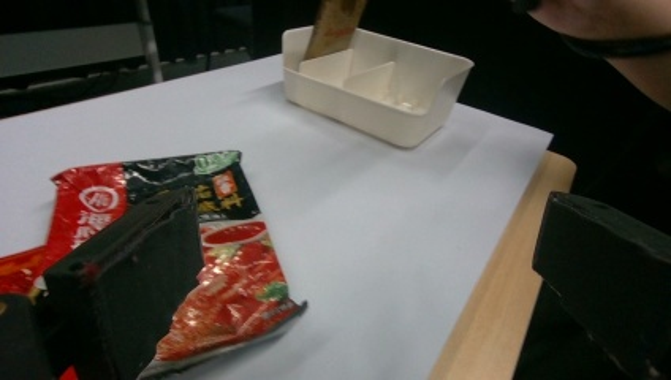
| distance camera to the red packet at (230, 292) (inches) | 8 |
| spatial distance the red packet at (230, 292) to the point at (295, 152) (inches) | 9 |
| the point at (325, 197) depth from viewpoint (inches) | 13 |
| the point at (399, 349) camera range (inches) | 9 |
